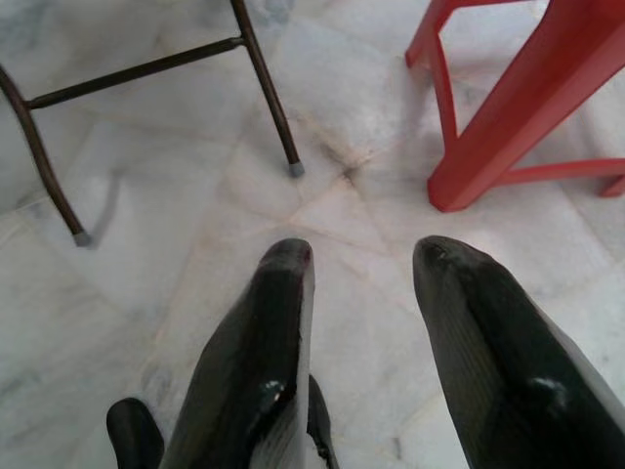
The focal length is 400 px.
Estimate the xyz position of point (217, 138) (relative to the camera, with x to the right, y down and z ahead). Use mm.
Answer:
(-190, -187, 777)

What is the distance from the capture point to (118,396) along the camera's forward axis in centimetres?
65.4

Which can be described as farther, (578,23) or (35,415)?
(35,415)

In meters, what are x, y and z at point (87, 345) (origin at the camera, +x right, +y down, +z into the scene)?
(-0.388, 0.191, 0.676)

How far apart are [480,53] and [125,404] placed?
0.904 m

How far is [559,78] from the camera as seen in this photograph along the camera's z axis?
15.04 inches

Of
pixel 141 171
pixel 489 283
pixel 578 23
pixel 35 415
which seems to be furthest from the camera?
pixel 141 171

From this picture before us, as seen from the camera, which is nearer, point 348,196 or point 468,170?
point 468,170

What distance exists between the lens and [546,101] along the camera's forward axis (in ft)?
1.344

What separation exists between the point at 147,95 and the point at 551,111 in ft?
2.450

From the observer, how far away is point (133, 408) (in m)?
0.638

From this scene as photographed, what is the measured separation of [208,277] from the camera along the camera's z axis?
2.276 ft

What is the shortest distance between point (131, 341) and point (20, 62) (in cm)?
67.1

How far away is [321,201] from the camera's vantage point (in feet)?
2.352

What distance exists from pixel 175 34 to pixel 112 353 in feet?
2.143

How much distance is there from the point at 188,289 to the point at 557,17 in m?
0.625

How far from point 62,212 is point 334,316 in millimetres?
499

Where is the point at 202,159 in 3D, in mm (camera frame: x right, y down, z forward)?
(-216, -143, 768)

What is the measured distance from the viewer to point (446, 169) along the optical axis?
24.71 inches

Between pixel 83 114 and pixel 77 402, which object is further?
pixel 83 114

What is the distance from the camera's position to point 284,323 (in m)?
0.063

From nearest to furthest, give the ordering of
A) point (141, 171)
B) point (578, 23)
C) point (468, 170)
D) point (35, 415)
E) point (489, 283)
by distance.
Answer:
1. point (489, 283)
2. point (578, 23)
3. point (468, 170)
4. point (35, 415)
5. point (141, 171)

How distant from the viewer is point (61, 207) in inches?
26.54
